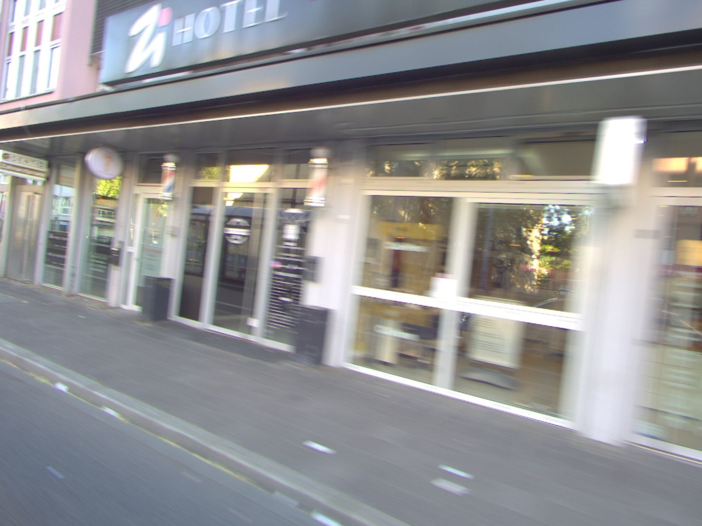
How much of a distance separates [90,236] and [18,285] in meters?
2.81

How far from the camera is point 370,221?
602cm

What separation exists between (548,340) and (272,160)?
7169mm

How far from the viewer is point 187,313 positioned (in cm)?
757

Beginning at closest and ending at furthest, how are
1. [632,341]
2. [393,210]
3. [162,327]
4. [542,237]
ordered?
1. [632,341]
2. [393,210]
3. [162,327]
4. [542,237]

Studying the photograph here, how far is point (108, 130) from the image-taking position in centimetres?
743

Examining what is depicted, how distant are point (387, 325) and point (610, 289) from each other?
2.97 meters

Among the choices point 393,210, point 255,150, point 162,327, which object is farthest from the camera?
point 162,327

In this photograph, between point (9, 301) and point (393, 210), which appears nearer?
point (393, 210)

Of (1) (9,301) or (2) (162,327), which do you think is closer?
(2) (162,327)

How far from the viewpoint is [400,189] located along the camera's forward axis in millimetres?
5398

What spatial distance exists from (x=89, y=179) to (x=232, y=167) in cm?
435

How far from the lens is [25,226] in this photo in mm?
11128

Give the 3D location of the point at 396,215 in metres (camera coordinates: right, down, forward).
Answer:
(0.70, -0.70, 6.55)

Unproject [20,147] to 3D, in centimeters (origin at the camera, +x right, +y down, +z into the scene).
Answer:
(-699, -236, 976)

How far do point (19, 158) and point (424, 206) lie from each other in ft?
29.8

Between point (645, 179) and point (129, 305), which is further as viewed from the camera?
point (129, 305)

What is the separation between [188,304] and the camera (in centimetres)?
758

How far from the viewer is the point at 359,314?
596 centimetres

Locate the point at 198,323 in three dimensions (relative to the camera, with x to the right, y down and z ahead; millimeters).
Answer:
(-2576, 991, 7531)

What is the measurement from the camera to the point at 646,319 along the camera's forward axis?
13.0 ft

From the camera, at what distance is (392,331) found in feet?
20.0

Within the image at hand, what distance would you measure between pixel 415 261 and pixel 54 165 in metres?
8.86
